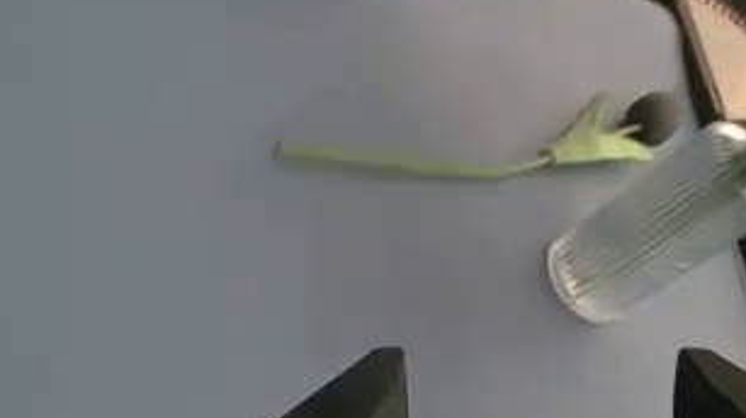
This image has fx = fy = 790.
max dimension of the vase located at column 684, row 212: 10.7 cm
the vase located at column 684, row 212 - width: 5.1 cm
